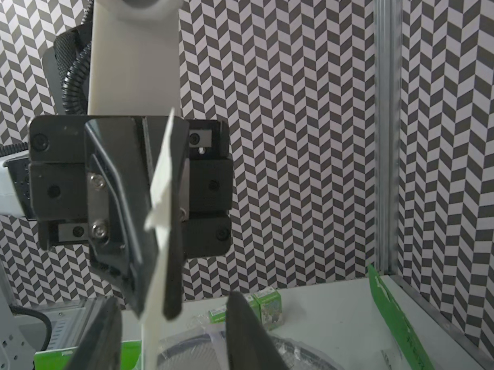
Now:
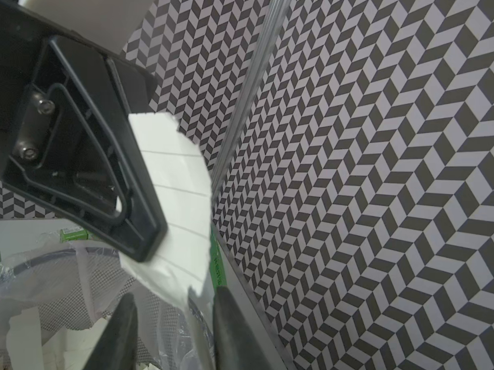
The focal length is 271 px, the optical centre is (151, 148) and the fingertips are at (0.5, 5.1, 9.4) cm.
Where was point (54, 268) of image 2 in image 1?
[192, 358]
